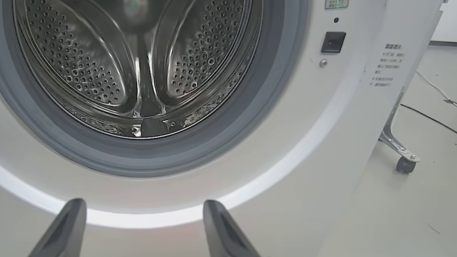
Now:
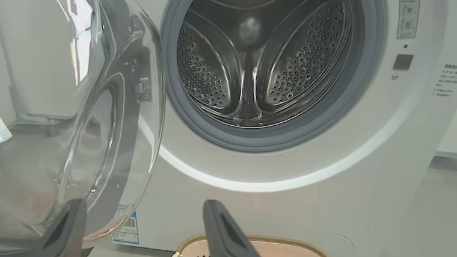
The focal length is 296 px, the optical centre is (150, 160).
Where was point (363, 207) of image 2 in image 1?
[292, 223]
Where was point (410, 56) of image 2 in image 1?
[342, 34]
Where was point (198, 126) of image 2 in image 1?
[73, 151]
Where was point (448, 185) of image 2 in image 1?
hidden
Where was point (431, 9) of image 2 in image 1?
out of view
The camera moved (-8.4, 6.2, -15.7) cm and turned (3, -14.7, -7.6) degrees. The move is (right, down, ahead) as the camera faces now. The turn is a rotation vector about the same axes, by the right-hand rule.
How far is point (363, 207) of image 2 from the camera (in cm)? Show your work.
Same point in image 1: (292, 223)
Lens distortion: small
Corrected for the turn = (292, 223) rotated by (-3, 14.7, 7.6) degrees = (391, 280)
Parallax in y = 280 - 207 = 73 px
Pixels from centre = 280 - 160 = 120 px
Depth = (focal length × move down - pixels from centre × move ahead) / parallax = (296 × 6.2 - 120 × (-15.7)) / 73 = (1835.2 - (-1884)) / 73 = 3719.2 / 73 = 50.9 cm
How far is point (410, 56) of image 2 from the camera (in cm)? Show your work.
Same point in image 1: (342, 34)
Lens distortion: too large to triangulate
Depth by eye ≈ 39.4 cm
